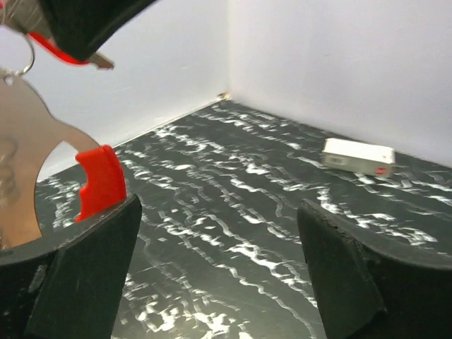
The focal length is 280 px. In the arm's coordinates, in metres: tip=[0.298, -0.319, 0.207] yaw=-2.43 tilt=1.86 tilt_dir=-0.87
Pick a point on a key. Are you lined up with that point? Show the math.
Key: pixel (24, 18)
Going straight down, the gripper lands: below the image
Error right in the image ≈ -0.075 m
Error up in the image ≈ 0.011 m
Image right, in the arm's axes = (cos(yaw), sin(yaw)) = (cos(-2.43), sin(-2.43)) = (-0.757, -0.653)
Image up, in the arm's axes = (-sin(yaw), cos(yaw)) = (0.653, -0.757)
Move = error right * image right + error up * image up = -0.075 * (-0.757, -0.653) + 0.011 * (0.653, -0.757) = (0.064, 0.041) m
Goal = tip + move = (0.298, -0.319) + (0.064, 0.041) = (0.362, -0.278) m
Length of the move = sqrt(0.064^2 + 0.041^2) = 0.076 m
Lined up (within 0.02 m)? 0.076 >= 0.02, so no
